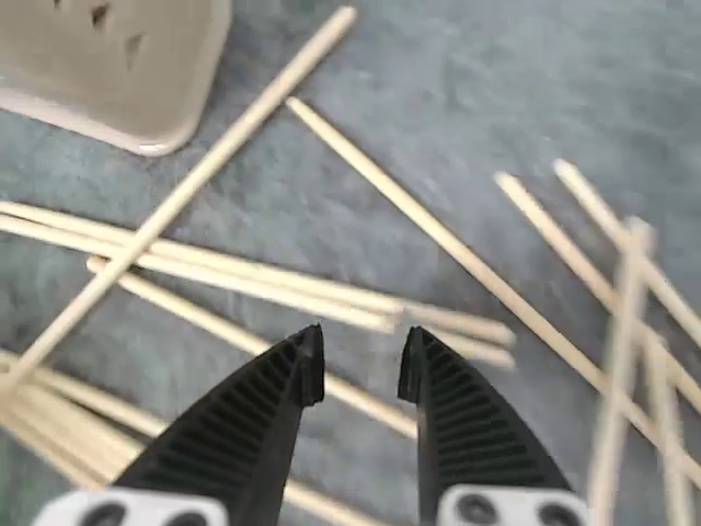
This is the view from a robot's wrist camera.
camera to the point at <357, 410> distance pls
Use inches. 7.3 in
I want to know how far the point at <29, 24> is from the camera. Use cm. 12.0 cm
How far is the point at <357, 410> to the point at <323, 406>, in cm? 1.3 cm
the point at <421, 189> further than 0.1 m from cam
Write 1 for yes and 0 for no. 1
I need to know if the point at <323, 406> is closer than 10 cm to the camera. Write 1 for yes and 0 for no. 0
